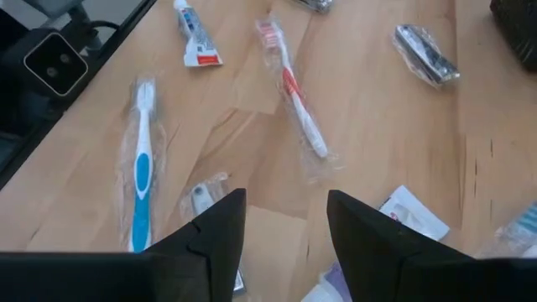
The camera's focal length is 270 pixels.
How far off is the blue-and-white toothbrush seen at (140,230) from the fingertips in each gripper direction? Answer in meters. Answer in JSON. Use signs: + is right and down and forward.
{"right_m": -0.095, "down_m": 0.057, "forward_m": 0.056}
